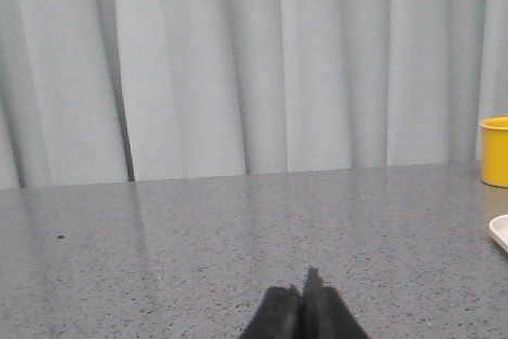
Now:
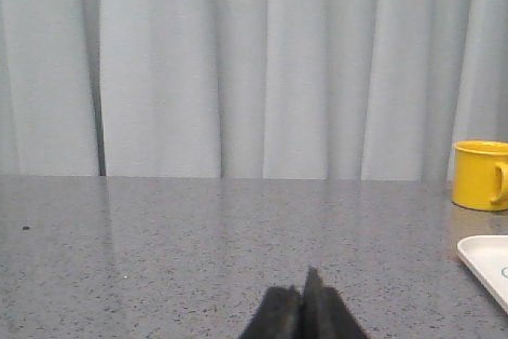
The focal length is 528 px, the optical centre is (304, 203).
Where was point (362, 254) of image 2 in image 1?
[392, 240]
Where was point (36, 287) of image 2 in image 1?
[73, 293]
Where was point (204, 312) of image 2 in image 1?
[236, 308]
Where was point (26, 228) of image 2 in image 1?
[61, 237]
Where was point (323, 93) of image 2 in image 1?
[342, 81]
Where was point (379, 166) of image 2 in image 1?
[404, 151]
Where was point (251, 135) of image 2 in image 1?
[273, 130]
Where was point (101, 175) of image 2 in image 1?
[130, 180]
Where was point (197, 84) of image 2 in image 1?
[217, 83]
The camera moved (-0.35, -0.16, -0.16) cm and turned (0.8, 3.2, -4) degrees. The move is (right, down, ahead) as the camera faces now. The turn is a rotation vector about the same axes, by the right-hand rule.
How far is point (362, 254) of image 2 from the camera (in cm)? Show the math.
In image 1: (392, 240)
Lens distortion: small
With the camera's turn undone = (392, 240) rotated by (-0.8, -3.2, 4) degrees = (359, 252)
Disparity in x = 359 − 362 = -3 px, too small to triangulate
Estimated depth ≈ 46.2 cm
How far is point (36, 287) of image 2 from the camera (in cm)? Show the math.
In image 1: (73, 293)
Lens distortion: small
With the camera's turn undone = (73, 293) rotated by (-0.8, -3.2, 4) degrees = (30, 285)
Disparity in x = 30 − 36 = -6 px, too small to triangulate
Estimated depth ≈ 39.1 cm
